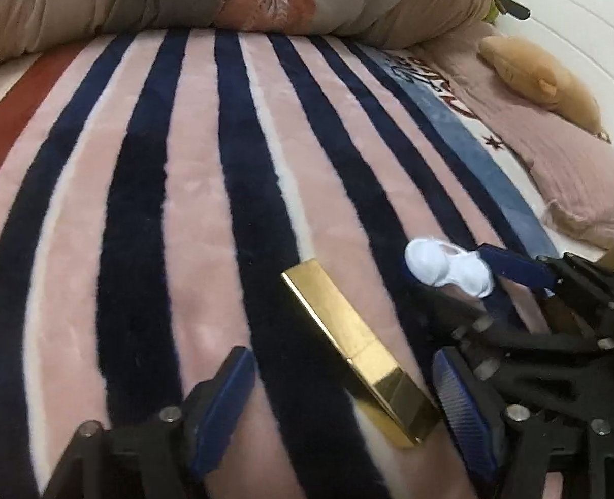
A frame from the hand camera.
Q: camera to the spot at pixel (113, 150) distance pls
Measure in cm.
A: 16.2 cm
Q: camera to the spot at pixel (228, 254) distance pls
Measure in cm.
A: 14.2 cm
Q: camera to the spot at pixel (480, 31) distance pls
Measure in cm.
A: 47.7 cm
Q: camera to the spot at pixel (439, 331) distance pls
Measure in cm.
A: 13.6 cm
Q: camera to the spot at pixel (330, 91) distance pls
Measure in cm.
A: 28.5 cm
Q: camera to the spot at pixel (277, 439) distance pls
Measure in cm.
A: 9.9 cm
